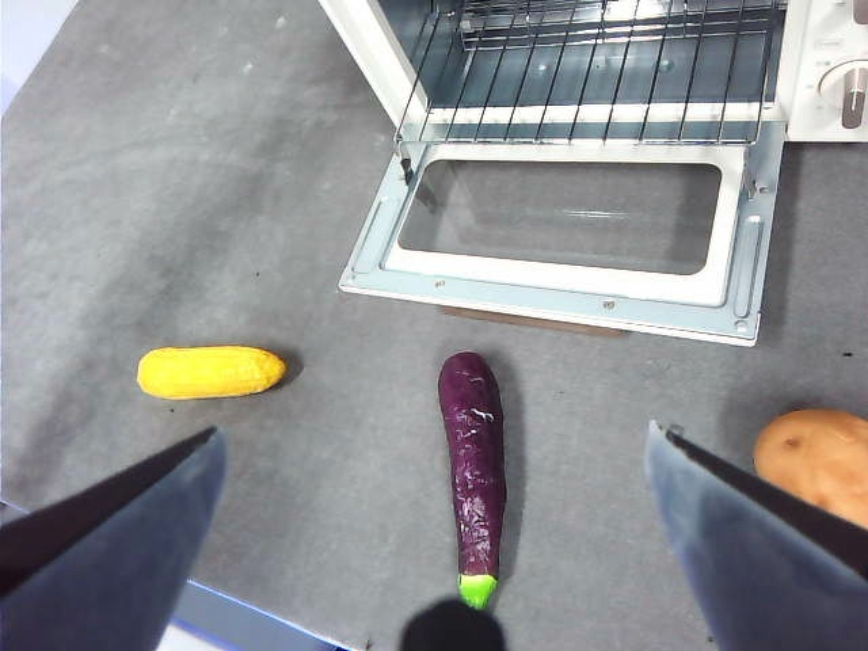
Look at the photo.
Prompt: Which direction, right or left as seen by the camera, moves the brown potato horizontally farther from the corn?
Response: Right.

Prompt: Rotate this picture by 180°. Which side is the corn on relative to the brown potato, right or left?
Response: Right.

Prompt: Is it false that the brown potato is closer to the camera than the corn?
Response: No.

